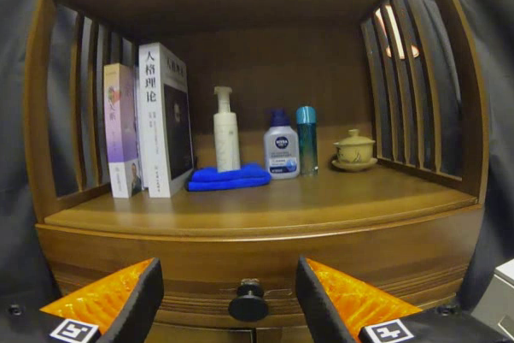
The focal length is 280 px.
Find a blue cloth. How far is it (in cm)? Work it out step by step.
Pixel: (250, 176)
Edges: (190, 180), (269, 173)
Size in the image = sqrt((269 - 190)^2 + (180 - 173)^2) = 79 px
Physical size ≈ 12.8 cm
Distance from the camera = focal length * physical size / size in the image = 280 * 12.8 / 79 = 45.4 cm
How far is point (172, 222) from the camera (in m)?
0.29
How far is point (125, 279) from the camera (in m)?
0.12
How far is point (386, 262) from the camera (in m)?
0.23
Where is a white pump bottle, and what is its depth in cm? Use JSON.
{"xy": [227, 150], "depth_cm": 49.8}
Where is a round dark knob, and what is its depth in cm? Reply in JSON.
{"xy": [247, 306], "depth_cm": 20.8}
